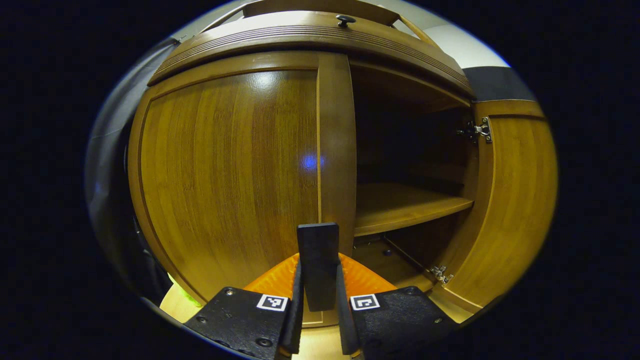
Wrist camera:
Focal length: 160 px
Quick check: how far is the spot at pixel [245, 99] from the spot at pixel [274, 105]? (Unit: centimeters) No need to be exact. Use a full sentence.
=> Taking depth into account, the spot at pixel [245, 99] and the spot at pixel [274, 105] are 3cm apart.
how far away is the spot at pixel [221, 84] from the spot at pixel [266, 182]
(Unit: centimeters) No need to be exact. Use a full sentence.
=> Measured point to point, the spot at pixel [266, 182] and the spot at pixel [221, 84] are 13cm apart.
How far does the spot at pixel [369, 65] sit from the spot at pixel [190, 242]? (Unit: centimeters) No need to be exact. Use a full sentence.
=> The distance from the spot at pixel [190, 242] to the spot at pixel [369, 65] is 33cm.
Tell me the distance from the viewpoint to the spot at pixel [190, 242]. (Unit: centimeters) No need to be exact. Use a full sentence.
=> The distance from the camera to the spot at pixel [190, 242] is 15cm.
